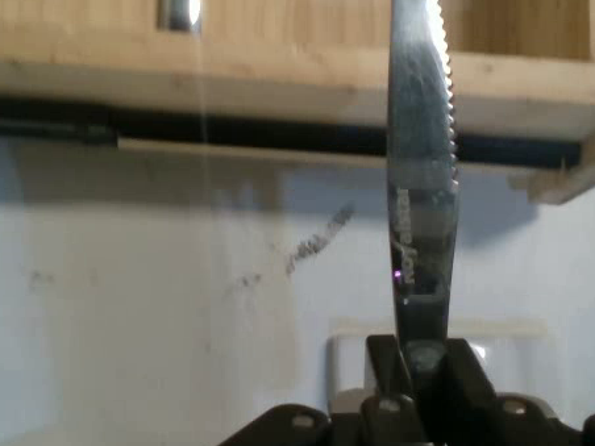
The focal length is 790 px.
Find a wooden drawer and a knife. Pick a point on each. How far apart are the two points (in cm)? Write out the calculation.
Wooden drawer: at (565, 55), depth ≈ 30.6 cm
Knife: at (421, 148), depth ≈ 17.2 cm
Difference across the image ≈ 9.5 cm
Depth difference = 30.6 − 17.2 = 13.4 cm
Straight-line distance = √(difference across the image² + depth difference²) = √(9.5² + 13.4²) = 16.4 cm
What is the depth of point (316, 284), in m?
0.381
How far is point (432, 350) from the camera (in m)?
0.174
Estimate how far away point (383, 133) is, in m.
0.319
